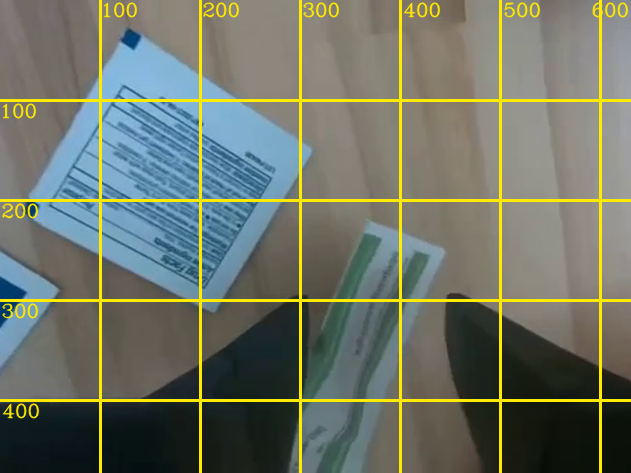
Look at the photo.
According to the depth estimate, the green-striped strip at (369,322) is 11.1 cm from the camera.
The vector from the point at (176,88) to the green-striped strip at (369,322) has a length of 7.5 cm.
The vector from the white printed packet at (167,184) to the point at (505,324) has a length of 8.3 cm.
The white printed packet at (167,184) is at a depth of 10.5 cm.
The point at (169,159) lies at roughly 10.5 cm from the camera.
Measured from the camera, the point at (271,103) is 10.7 cm away.
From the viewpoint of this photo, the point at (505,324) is 8.3 cm away.
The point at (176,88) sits 10.3 cm from the camera.
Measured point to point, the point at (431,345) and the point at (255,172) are 7.0 cm apart.
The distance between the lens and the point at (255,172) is 10.8 cm.
